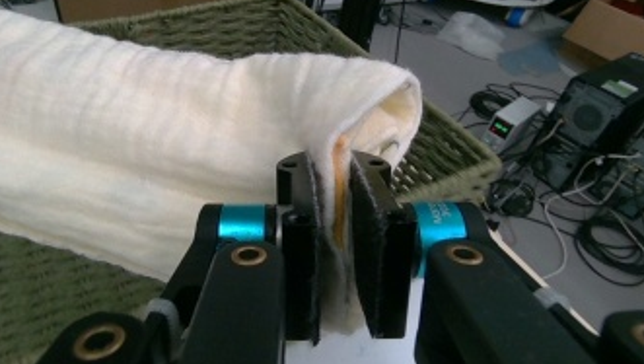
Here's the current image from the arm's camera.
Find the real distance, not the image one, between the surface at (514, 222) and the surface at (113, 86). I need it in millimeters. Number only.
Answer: 1406
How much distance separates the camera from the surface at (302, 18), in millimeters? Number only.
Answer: 370
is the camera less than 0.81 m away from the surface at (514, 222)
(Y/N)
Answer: N
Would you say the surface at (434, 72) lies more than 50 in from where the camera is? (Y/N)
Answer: Y
